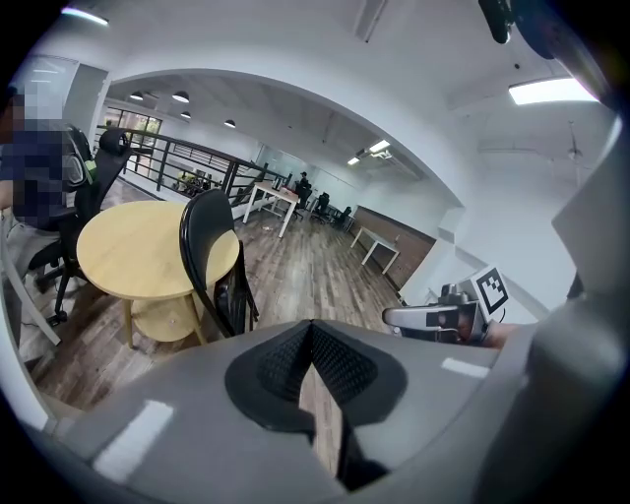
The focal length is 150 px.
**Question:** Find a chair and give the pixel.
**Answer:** column 205, row 222

